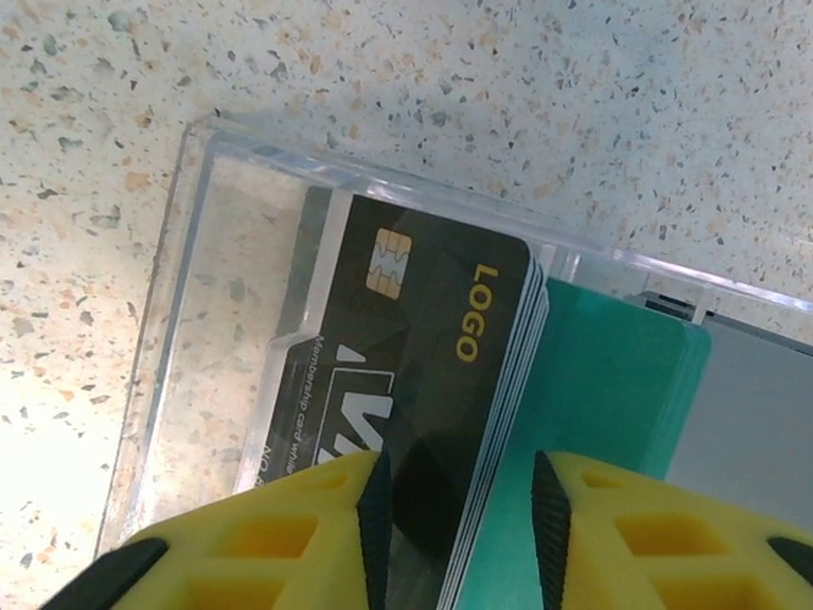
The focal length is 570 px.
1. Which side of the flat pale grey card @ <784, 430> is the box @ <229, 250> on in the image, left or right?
left
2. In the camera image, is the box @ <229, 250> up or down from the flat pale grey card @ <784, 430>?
up
